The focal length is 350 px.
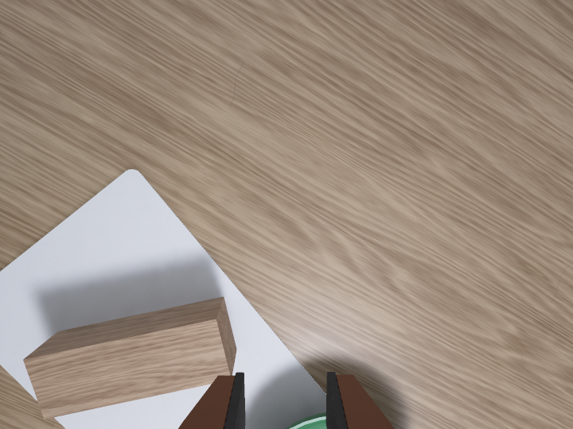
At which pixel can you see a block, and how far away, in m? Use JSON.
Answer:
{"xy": [132, 357], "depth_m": 0.288}

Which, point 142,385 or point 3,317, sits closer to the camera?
point 142,385

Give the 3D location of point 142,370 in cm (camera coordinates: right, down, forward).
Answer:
(-11.8, 12.9, 29.0)

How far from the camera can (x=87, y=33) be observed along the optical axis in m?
0.293

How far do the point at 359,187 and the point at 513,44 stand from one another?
0.598ft

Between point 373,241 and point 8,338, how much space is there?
0.354 metres

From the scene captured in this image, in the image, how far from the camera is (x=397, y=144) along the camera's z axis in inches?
12.53

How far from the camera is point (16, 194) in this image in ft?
1.020

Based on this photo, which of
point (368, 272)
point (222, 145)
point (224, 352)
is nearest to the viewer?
point (224, 352)

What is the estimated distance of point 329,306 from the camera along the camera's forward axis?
0.340 m

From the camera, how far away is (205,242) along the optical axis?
0.325m

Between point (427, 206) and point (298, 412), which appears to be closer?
point (427, 206)

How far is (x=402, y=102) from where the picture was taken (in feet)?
1.026

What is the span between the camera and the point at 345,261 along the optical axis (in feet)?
1.094

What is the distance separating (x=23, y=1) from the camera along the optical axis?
287 mm

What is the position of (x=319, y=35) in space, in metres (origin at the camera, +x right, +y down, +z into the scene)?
(0.028, -0.153, 0.301)

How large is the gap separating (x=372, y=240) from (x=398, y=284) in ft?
0.167

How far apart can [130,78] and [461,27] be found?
0.288m
